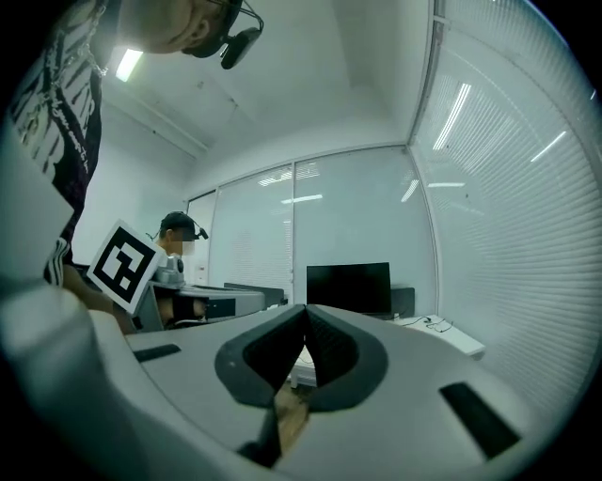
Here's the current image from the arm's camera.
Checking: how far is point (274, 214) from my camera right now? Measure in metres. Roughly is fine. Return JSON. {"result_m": 1.5}
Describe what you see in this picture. A fisheye view from a gripper shows its dark jaws in front of a white room with glass partitions, a black screen, and two people wearing headgear.
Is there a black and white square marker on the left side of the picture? Yes, there is a black and white patterned square on the left.
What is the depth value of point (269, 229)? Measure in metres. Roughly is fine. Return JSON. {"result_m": 1.5}
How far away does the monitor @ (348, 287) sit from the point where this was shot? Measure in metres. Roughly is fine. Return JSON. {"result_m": 1.0}
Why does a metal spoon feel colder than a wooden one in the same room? Metal conducts heat away from your hand faster than wood does.
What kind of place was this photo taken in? An indoor office-like room
